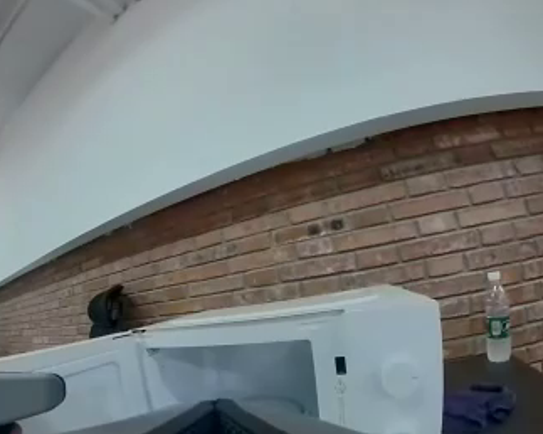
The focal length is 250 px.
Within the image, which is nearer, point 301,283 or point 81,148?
point 301,283

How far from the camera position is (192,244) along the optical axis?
94.5 cm

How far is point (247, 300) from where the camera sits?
83.2cm

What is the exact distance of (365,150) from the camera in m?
0.816

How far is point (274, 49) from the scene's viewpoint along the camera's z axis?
837 millimetres

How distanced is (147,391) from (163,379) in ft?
0.163

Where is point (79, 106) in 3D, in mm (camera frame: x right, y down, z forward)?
(-1051, -701, 1211)

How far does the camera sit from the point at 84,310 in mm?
1099

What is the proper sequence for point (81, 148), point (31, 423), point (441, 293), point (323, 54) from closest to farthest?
point (31, 423)
point (441, 293)
point (323, 54)
point (81, 148)

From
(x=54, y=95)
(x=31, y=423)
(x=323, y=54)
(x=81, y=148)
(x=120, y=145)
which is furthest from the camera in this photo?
(x=54, y=95)

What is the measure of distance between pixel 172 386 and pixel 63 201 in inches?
49.12

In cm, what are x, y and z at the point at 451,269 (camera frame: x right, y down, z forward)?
(52.4, 12.6, 67.4)

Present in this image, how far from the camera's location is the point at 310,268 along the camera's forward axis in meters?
0.795

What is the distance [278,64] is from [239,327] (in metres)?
0.822

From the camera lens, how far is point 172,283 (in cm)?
94.3

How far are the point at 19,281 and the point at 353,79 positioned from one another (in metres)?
2.611

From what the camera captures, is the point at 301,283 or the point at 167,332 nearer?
the point at 167,332

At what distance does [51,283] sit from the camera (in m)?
1.257

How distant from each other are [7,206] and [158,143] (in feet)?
5.888

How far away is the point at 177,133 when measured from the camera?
2.945ft

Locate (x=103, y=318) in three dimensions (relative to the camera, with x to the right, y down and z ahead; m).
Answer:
(-0.708, 0.408, 0.860)

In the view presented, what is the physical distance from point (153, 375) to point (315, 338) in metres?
0.293

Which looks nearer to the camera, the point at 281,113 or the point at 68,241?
the point at 281,113
